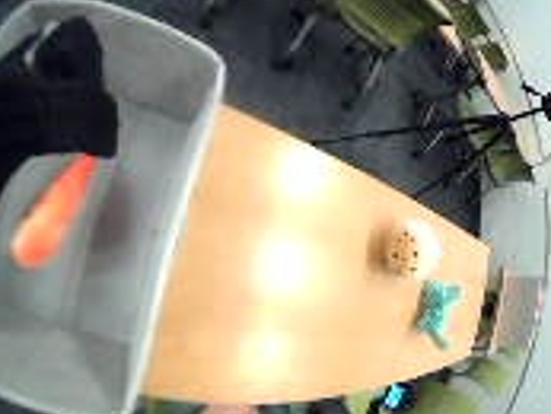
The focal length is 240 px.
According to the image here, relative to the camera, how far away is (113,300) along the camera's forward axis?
0.708 ft

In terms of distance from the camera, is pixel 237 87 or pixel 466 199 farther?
pixel 466 199

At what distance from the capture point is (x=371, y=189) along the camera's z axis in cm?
45.7

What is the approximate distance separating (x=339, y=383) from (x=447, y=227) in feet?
1.631

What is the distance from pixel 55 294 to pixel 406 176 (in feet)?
6.813

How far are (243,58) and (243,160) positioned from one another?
1307 millimetres

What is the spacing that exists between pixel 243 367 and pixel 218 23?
5.819 feet

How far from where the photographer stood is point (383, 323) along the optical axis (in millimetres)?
453

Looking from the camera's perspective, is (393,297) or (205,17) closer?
(393,297)

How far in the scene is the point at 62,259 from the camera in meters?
0.203

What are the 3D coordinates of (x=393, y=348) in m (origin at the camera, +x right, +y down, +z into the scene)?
(0.276, 0.317, 0.467)

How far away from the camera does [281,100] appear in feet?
4.555

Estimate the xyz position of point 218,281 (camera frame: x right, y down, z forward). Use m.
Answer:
(-0.076, 0.101, 0.308)

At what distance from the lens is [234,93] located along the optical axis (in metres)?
1.260

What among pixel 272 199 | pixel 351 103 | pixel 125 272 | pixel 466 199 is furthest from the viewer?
pixel 466 199

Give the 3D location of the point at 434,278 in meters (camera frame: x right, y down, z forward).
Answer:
(0.421, 0.182, 0.553)

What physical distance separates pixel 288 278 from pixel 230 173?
179 mm

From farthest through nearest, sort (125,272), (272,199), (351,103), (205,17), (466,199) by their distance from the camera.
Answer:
(466,199) > (351,103) > (205,17) > (272,199) > (125,272)

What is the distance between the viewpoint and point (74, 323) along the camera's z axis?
19.9 cm

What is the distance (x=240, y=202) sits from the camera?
33.4 centimetres

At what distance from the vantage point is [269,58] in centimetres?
140.9

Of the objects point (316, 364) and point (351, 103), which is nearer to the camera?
point (316, 364)

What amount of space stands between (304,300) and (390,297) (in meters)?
0.222
